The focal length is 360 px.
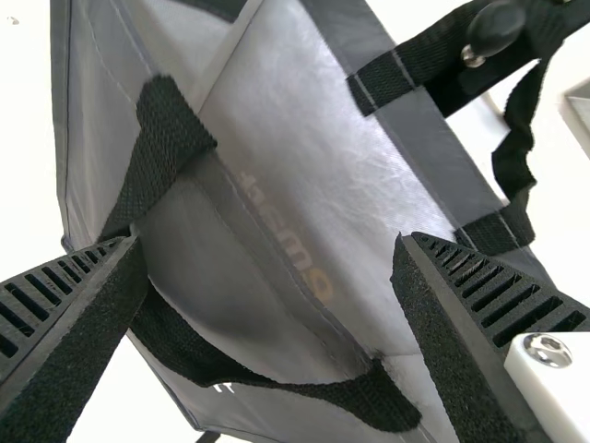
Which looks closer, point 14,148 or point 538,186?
point 538,186

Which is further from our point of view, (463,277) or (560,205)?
(560,205)

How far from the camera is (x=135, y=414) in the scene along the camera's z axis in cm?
41.4

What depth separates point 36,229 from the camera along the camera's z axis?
425mm

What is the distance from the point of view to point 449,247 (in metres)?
0.10

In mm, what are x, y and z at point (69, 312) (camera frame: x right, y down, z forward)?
(-49, 20, 77)

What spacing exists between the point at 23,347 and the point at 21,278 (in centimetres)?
2.3

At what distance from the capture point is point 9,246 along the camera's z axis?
15.92 inches

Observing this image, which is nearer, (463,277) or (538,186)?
(463,277)

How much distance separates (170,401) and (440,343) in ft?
1.46

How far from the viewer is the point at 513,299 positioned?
79 mm

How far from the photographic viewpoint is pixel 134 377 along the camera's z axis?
0.43 meters

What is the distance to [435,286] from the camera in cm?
8.7

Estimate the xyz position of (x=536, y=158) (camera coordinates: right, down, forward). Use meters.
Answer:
(0.225, -0.058, 0.334)

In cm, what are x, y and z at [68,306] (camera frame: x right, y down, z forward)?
(-5.0, 1.9, 7.9)

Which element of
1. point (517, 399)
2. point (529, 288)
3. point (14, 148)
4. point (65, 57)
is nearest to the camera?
point (517, 399)

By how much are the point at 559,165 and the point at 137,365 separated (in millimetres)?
496

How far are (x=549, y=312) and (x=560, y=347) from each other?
18 millimetres

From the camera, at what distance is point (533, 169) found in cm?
34.0

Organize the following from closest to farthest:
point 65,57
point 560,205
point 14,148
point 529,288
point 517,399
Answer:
1. point 517,399
2. point 529,288
3. point 65,57
4. point 560,205
5. point 14,148

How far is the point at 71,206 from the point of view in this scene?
296mm
